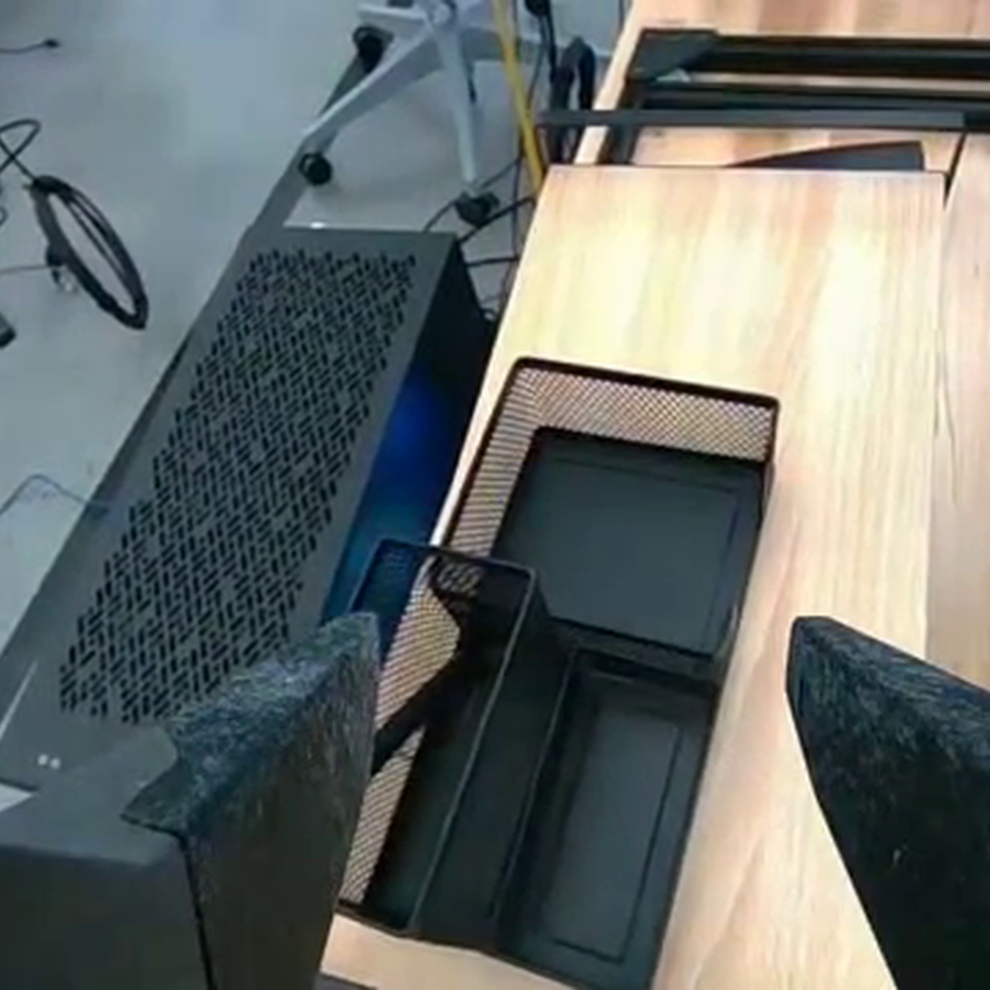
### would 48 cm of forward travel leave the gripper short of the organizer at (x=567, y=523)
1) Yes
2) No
2)

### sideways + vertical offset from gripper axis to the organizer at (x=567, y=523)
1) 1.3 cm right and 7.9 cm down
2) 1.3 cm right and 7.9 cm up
1)

